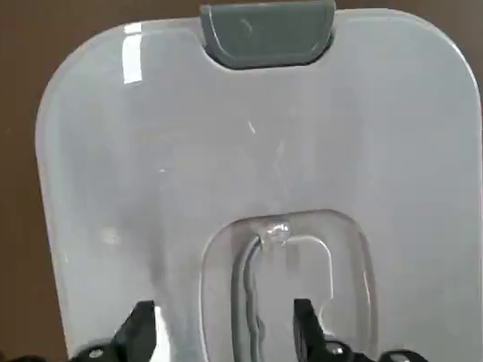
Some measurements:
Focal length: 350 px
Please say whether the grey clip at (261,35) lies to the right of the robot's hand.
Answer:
Yes.
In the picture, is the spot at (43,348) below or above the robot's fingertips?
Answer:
Below.
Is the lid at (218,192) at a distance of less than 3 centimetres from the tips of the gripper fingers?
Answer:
No.
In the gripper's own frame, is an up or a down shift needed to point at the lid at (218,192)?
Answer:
Up.
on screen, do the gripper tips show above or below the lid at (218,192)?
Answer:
Below.
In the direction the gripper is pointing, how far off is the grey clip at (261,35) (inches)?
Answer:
0.9 inches.
